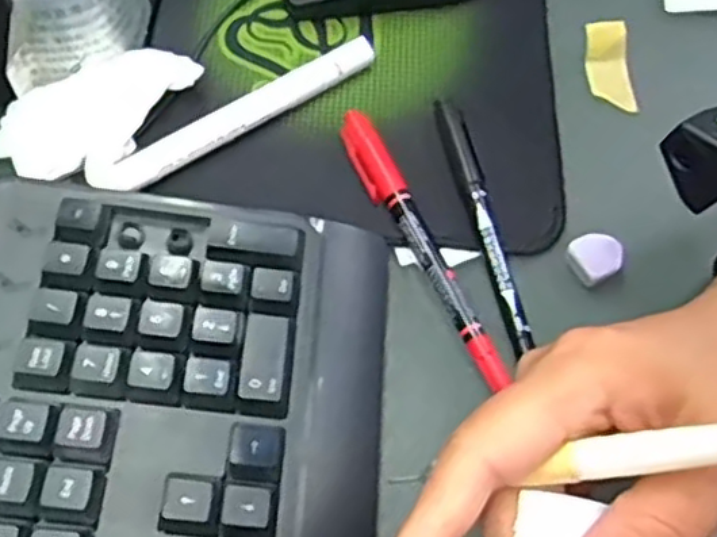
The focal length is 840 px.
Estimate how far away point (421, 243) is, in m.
0.339
